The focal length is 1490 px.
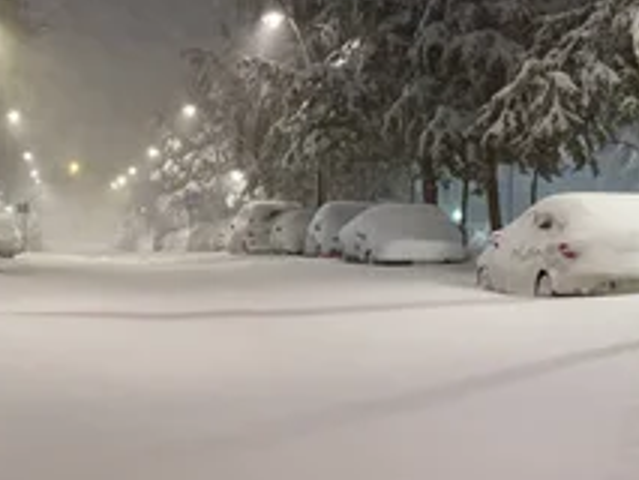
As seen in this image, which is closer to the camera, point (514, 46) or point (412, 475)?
point (412, 475)

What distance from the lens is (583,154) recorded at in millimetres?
40474

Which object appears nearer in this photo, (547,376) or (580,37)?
(547,376)

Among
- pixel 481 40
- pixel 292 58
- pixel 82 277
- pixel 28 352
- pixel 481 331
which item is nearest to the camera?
pixel 28 352

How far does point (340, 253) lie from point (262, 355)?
27.1 metres

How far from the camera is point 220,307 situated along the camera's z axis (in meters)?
20.3

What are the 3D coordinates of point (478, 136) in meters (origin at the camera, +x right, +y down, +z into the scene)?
(4.57, -3.02, 44.07)

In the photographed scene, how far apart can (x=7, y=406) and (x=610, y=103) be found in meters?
30.6

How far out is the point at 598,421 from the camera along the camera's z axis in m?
9.52

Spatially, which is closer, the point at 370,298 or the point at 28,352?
the point at 28,352

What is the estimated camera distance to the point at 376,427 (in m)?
9.24

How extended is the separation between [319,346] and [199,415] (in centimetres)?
478

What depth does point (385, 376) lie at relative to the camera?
11.8 m

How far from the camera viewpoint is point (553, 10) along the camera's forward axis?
1764 inches

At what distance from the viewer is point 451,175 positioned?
49888mm

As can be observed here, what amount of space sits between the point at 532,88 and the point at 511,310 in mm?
21899

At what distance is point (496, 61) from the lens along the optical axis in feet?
145

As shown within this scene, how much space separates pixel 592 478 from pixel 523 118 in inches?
1274

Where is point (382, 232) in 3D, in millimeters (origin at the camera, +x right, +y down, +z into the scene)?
(1466, -182, 35730)

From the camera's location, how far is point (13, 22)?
54.4 metres

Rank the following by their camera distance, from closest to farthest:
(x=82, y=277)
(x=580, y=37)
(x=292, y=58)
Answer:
(x=82, y=277), (x=580, y=37), (x=292, y=58)

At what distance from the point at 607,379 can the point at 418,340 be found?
3.61 meters

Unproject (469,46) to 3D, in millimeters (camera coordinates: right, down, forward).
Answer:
(4313, -5628, 43951)
